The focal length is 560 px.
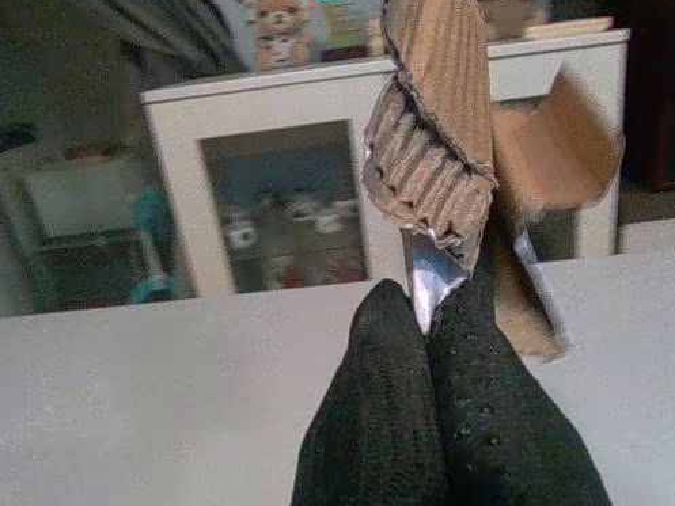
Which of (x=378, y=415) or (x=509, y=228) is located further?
(x=509, y=228)

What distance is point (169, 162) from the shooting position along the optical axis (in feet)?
2.993

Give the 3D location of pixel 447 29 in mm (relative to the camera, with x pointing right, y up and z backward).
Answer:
(24, 50, -122)

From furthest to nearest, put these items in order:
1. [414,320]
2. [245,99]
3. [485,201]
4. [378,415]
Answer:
[245,99] → [485,201] → [414,320] → [378,415]

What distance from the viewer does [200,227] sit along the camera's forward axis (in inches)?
37.10

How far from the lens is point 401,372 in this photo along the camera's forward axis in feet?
0.225

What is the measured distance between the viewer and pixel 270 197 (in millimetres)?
946

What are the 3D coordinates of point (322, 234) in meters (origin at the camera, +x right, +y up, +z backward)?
(-0.026, 0.034, -0.984)

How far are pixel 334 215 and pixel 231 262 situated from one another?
20.0 centimetres

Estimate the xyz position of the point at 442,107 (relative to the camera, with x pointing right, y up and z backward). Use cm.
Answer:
(2.2, 3.0, -11.4)

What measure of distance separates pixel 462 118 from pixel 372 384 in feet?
0.230

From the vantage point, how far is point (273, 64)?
1.099 m

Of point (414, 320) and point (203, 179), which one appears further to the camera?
point (203, 179)

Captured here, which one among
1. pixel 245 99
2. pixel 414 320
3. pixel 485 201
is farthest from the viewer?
pixel 245 99

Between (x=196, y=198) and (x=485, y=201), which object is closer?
(x=485, y=201)

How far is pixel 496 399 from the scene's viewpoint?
0.207 ft

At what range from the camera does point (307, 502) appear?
62 millimetres

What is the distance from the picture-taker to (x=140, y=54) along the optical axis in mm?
1191

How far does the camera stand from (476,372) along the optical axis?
0.067 metres

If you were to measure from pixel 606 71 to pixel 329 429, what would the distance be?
945 millimetres

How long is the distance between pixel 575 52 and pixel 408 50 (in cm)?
85.2

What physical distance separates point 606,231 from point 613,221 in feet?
0.064
